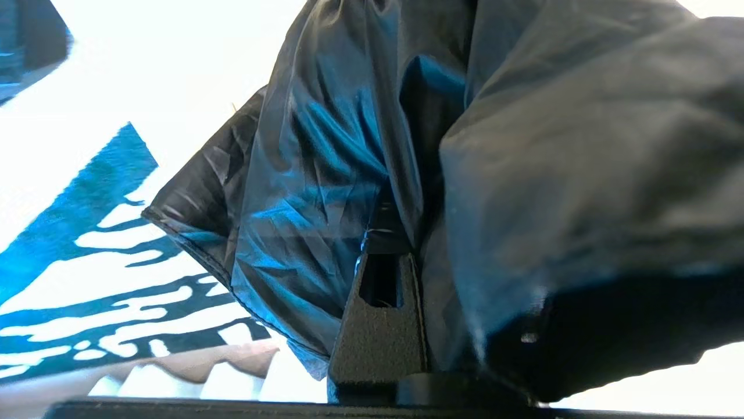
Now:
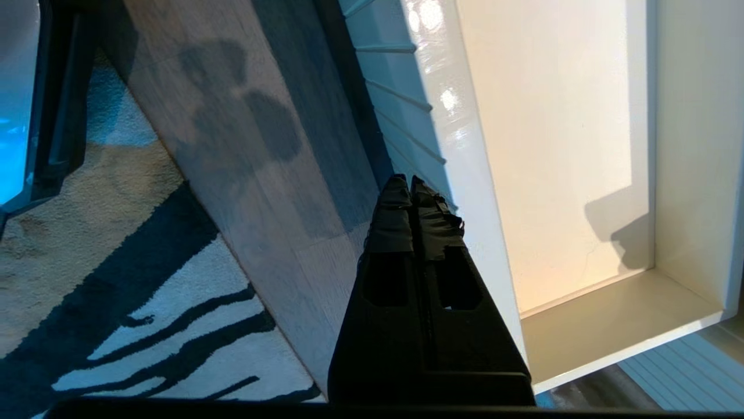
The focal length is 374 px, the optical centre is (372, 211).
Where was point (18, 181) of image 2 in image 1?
out of view
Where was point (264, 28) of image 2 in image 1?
out of view
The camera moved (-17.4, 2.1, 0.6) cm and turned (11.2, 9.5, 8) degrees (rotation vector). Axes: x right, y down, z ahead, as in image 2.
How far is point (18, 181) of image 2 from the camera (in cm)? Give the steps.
In image 1: out of view, so can't triangulate
Estimated depth ≈ 27.7 cm
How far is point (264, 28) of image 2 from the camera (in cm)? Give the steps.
In image 1: out of view, so can't triangulate
Estimated depth ≈ 48.9 cm
